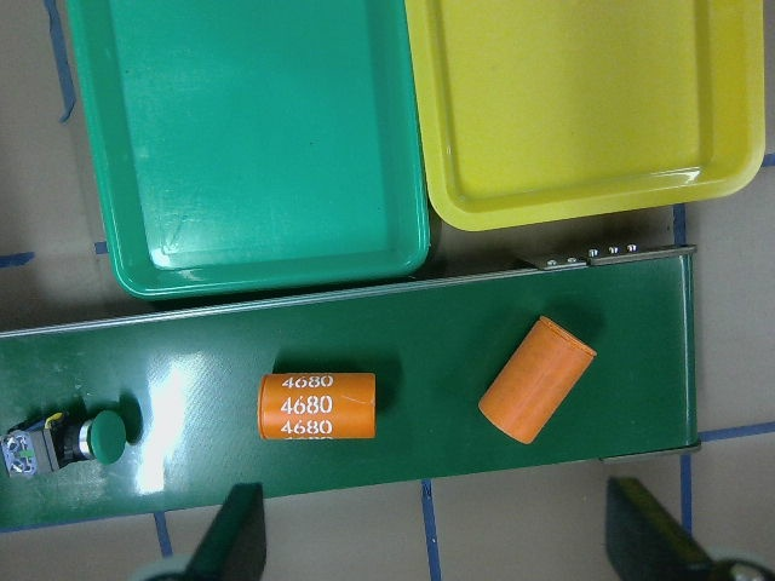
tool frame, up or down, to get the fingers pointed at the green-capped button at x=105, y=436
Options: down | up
down
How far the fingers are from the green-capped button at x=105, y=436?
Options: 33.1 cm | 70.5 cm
33.1 cm
